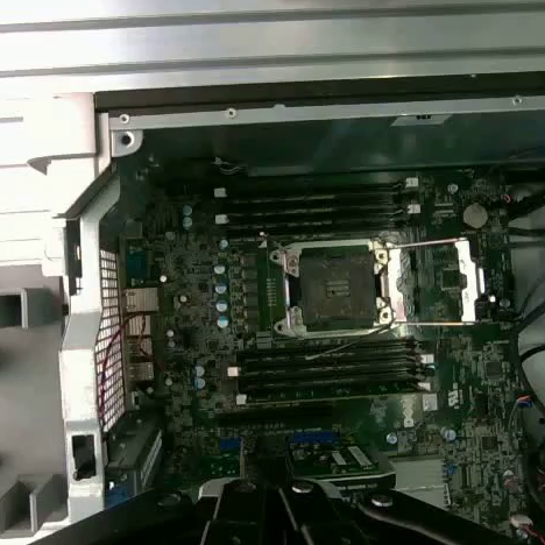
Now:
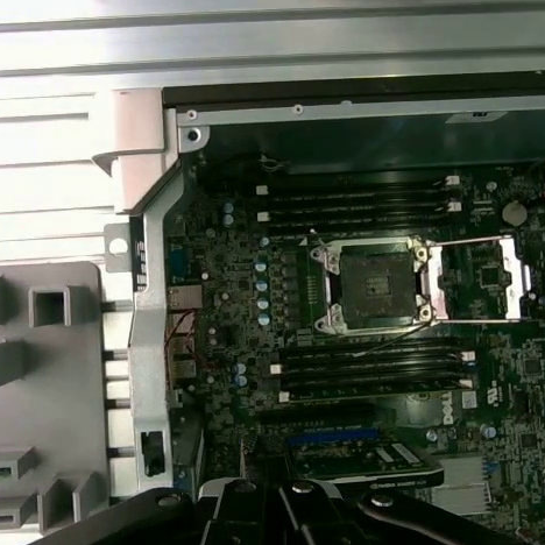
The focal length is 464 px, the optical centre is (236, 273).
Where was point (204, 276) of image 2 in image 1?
[162, 279]
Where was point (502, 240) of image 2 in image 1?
[458, 243]
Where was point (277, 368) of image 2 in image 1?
[235, 371]
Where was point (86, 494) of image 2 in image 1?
[45, 496]
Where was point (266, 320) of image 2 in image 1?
[224, 323]
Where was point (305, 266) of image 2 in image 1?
[265, 268]
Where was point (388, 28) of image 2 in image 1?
[351, 30]
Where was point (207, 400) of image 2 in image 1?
[167, 402]
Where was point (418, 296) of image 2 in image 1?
[378, 298]
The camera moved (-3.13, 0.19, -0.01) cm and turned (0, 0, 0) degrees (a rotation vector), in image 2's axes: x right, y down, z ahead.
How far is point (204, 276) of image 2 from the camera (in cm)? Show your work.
Match in image 1: (162, 279)
Lens distortion: small
Without the rotation = (162, 279) rotated by (0, 0, 0) degrees = (162, 279)
Parallax in x = 162 - 204 = -42 px
Pixels from centre = 162 - 236 = -74 px
Depth = (focal length × move right - pixels from centre × move ahead) / parallax = (464 × (-3.13) - (-74) × (-0.01)) / (-42) = (-1452.32 - 0.74) / (-42) = -1453.06 / (-42) = 34.6 cm
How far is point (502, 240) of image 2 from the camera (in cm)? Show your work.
Match in image 1: (458, 243)
Lens distortion: small
Without the rotation = (458, 243) rotated by (0, 0, 0) degrees = (458, 243)
Parallax in x = 458 - 502 = -44 px
Pixels from centre = 458 - 236 = 222 px
Depth = (focal length × move right - pixels from centre × move ahead) / parallax = (464 × (-3.13) - 222 × (-0.01)) / (-44) = (-1452.32 - (-2.22)) / (-44) = -1450.1 / (-44) = 33.0 cm
